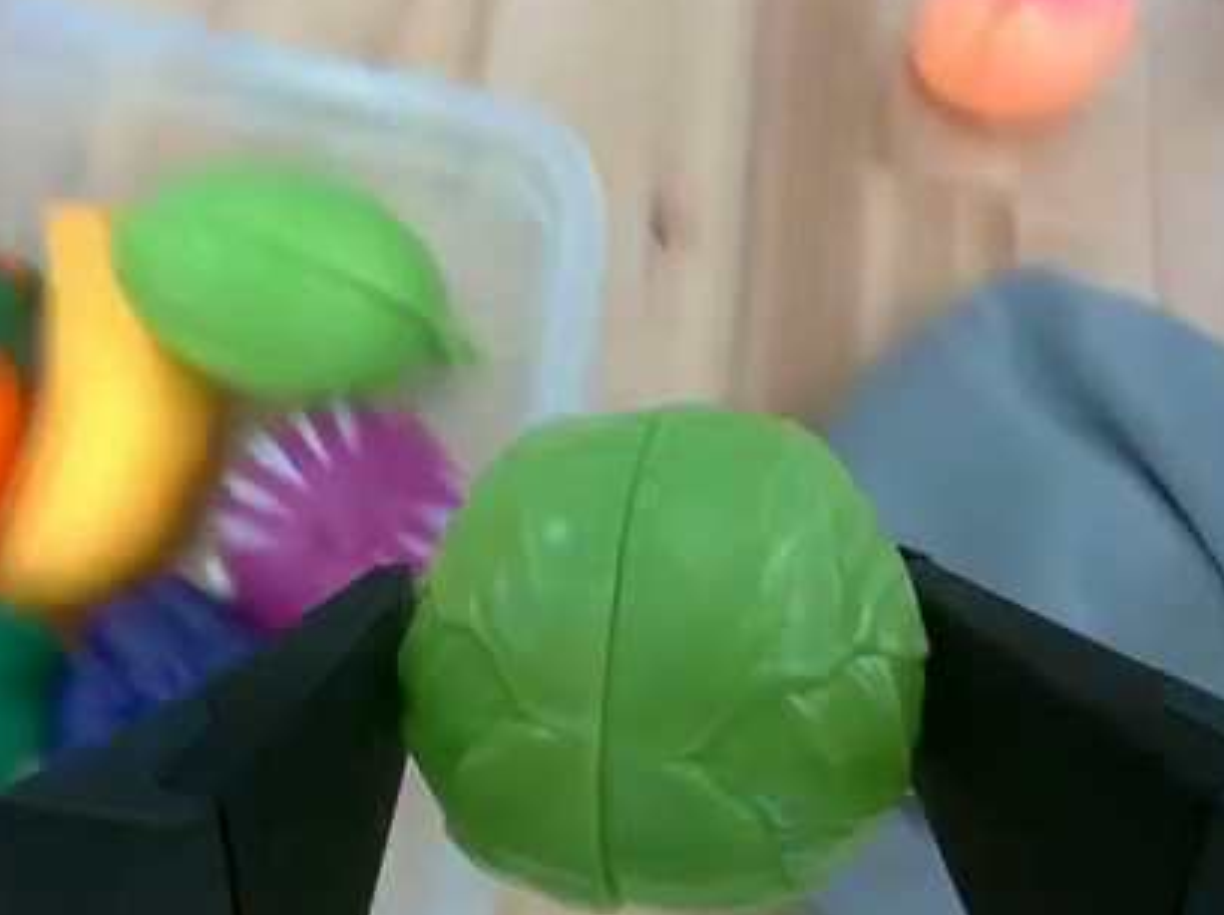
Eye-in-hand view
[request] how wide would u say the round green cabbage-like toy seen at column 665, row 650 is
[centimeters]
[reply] About 4.7 cm.
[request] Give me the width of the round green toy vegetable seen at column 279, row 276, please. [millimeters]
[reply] About 57 mm.
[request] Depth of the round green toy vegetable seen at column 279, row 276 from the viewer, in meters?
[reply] About 0.190 m.
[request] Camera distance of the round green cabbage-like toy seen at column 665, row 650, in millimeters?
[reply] About 78 mm.
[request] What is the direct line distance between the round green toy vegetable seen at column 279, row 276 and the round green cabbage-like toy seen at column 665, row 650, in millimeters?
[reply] About 137 mm.
